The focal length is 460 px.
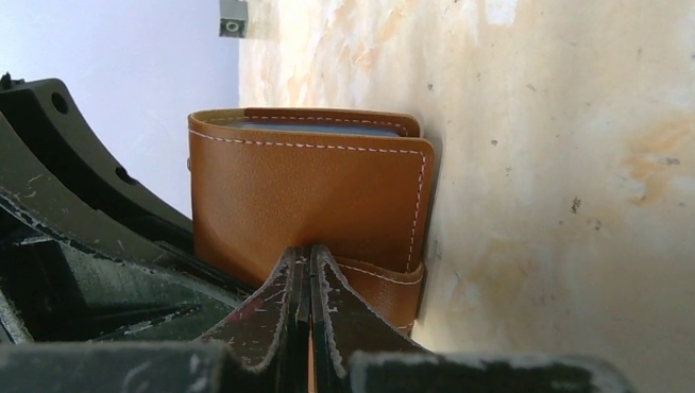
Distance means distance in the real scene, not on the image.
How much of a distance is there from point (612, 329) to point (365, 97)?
0.13 meters

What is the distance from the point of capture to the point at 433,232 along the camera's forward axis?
143 millimetres

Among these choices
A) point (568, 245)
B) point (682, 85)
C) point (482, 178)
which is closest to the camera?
point (682, 85)

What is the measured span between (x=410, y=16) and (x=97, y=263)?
4.99 inches

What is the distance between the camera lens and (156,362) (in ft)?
0.11

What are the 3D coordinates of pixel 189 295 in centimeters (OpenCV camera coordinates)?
(-5.1, 3.2, 14.7)

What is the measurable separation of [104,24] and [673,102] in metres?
0.67

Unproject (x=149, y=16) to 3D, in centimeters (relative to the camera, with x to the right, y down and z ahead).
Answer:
(-27.0, -24.5, 60.5)

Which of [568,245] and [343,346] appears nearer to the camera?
[343,346]

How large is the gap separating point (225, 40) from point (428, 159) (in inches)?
23.09

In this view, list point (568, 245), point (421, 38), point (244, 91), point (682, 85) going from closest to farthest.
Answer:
point (682, 85) → point (568, 245) → point (421, 38) → point (244, 91)

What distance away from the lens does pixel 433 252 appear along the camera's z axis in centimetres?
14.3

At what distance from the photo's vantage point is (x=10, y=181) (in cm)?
11.7

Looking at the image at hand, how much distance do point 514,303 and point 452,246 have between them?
0.091ft

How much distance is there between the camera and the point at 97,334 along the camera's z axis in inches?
5.72

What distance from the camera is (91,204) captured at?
15.2cm

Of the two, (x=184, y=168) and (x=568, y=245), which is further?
(x=184, y=168)

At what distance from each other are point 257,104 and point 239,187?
1.121 ft

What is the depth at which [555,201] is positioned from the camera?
0.314ft

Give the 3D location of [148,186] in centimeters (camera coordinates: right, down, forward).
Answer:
(-28.2, -1.4, 63.5)

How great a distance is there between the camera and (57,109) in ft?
0.50

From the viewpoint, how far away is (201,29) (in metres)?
0.63

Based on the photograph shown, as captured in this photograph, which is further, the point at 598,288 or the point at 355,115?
the point at 355,115
